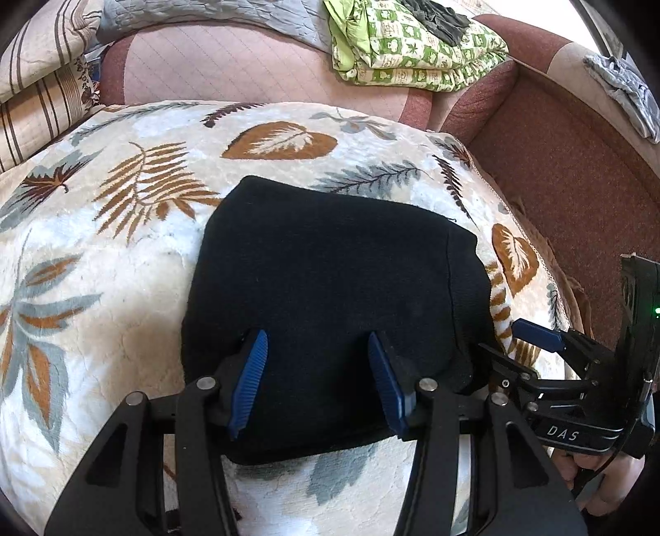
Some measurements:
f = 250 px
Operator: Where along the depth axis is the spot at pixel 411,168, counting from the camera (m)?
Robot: 0.311
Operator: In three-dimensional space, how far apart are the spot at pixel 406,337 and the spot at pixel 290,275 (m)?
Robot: 0.067
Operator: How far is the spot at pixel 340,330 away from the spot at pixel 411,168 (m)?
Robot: 0.283
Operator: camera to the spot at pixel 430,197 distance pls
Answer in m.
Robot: 0.262
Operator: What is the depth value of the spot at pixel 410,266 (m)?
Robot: 0.142
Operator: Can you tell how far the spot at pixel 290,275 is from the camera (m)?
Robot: 0.121
